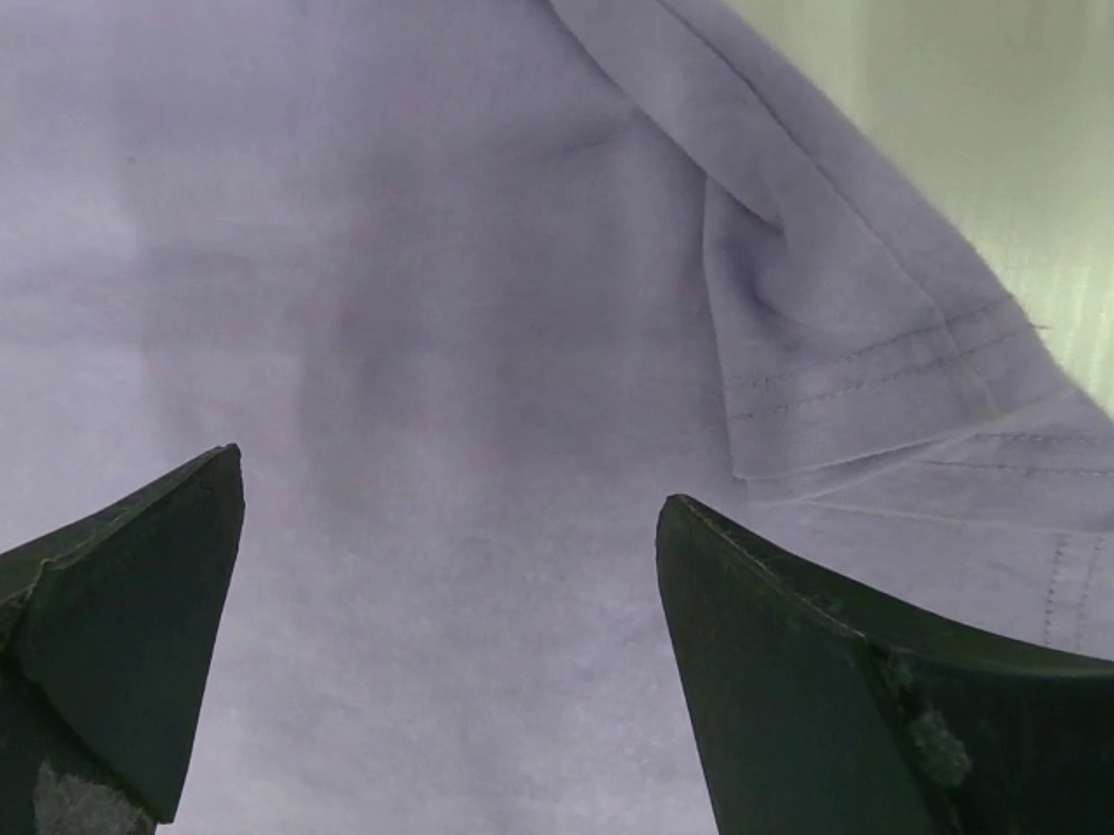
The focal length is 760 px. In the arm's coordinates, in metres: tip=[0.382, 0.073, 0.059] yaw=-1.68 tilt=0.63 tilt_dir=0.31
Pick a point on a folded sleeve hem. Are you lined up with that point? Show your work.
Folded sleeve hem: pixel (879, 383)
Spot straight below the gripper: (496, 429)
Offset right in the picture ≈ 0.086 m
Offset up in the picture ≈ 0.020 m
Picture right, in the arm's axes = (cos(yaw), sin(yaw)) = (cos(-1.68), sin(-1.68)) = (-0.109, -0.994)
Picture up, in the arm's axes = (-sin(yaw), cos(yaw)) = (0.994, -0.109)
Move = offset right × picture right + offset up × picture up = 0.086 × (-0.109, -0.994) + 0.020 × (0.994, -0.109) = (0.011, -0.088) m
Goal = tip + move = (0.382, 0.073) + (0.011, -0.088) = (0.393, -0.015) m
Distance to move = √(0.011² + (-0.088)²) = 0.089 m
Lined up (within 0.02 m)? 0.089 ≥ 0.02, so no
